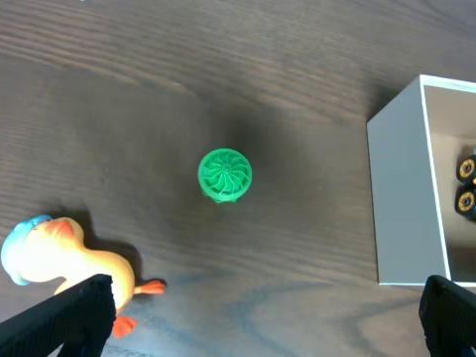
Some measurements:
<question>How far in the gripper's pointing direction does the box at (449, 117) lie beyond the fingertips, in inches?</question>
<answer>Close to 10.9 inches.</answer>
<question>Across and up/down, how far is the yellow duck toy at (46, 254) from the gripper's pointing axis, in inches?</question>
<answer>Shift 6.5 inches left and 3.4 inches down.</answer>
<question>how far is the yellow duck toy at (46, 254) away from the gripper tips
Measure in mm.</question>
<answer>Looks like 222 millimetres.</answer>
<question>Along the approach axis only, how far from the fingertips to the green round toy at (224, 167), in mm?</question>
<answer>Around 209 millimetres forward.</answer>
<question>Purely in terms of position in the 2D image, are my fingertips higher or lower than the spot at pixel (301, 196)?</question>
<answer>The fingertips are lower in the 2D image.</answer>
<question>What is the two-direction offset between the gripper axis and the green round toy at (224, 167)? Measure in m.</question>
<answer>It's 0.037 metres left and 0.053 metres down.</answer>
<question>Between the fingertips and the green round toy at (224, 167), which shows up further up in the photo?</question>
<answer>The green round toy at (224, 167) is further up in the photo.</answer>
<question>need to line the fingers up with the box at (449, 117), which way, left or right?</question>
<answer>It's right for the box at (449, 117).</answer>
